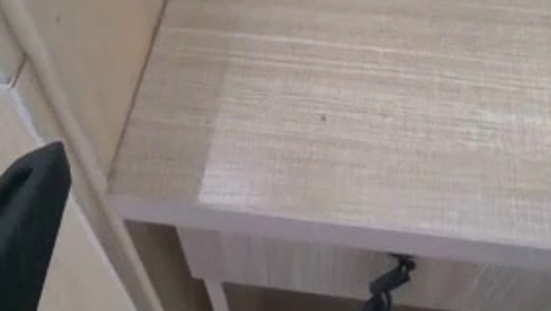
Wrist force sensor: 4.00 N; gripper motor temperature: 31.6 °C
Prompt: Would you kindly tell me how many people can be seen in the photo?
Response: None.

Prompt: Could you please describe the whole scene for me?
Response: The view looks down on a pale surface with a fine wood-grain pattern, next to light-coloured panels on the left. Below its front edge there is a matching light panel with a dark, irregularly shaped object in front of it. A dark, pointed piece, probably part of the gripper, shows at the left edge.

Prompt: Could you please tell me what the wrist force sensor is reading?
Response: The wrist force sensor is reading 4.00 N.

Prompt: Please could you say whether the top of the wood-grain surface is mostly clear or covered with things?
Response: It is mostly clear, with only a tiny dark speck on it.

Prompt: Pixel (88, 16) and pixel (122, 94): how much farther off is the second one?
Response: 56 mm

